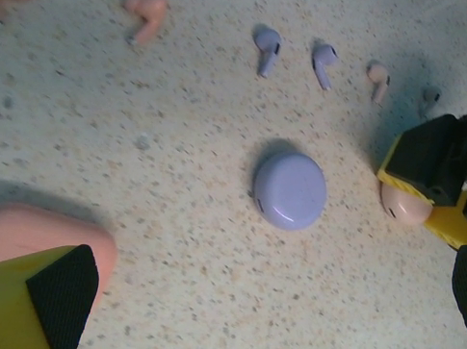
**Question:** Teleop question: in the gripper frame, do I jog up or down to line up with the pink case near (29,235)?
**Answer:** down

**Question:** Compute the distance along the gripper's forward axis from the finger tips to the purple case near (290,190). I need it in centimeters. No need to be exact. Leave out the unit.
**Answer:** 12

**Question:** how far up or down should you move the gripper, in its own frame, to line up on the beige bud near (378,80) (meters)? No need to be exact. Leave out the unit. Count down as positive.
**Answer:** 0.03

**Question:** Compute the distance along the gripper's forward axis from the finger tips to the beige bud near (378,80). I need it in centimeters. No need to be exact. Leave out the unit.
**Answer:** 22

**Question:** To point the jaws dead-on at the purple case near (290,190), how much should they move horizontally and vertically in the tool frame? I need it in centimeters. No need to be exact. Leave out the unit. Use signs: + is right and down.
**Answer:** [1, 6]

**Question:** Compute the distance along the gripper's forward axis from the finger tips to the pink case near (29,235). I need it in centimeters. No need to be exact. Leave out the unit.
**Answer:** 5

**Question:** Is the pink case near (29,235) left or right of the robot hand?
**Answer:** left

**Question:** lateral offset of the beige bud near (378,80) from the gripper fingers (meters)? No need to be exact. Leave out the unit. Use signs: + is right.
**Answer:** 0.08

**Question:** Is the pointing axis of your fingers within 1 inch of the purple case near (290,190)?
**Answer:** no

